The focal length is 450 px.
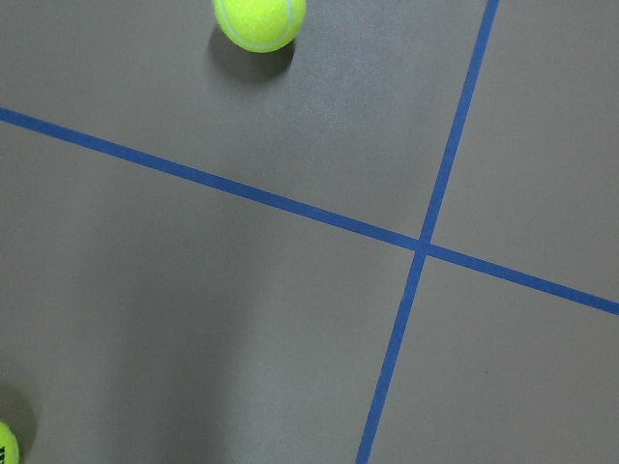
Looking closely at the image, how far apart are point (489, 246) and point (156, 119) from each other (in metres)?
0.30

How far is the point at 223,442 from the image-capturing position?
1.160 ft

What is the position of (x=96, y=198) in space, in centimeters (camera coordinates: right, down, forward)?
(-17.0, -2.5, 35.5)

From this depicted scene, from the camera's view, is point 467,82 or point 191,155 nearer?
point 191,155

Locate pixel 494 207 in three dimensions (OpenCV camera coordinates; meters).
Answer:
(0.160, -0.020, 0.385)

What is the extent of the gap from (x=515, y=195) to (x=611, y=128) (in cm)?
11.2

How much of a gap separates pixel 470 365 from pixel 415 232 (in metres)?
0.12

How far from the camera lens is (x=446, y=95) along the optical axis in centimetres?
38.7

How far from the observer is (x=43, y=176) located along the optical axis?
1.155 ft

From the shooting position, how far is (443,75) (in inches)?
15.26

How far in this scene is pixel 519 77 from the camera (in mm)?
394

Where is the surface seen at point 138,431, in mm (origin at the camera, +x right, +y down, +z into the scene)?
(-134, 158, 348)

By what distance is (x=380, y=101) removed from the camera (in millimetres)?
381

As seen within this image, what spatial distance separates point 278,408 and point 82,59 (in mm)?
323

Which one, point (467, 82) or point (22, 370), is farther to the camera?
point (467, 82)

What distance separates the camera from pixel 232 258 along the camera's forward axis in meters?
0.36

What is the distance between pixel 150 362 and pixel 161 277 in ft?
0.22

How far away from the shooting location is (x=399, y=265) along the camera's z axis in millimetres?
375

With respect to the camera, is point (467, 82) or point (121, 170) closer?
point (121, 170)

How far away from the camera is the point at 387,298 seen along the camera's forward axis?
0.37m

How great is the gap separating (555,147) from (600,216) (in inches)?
2.85
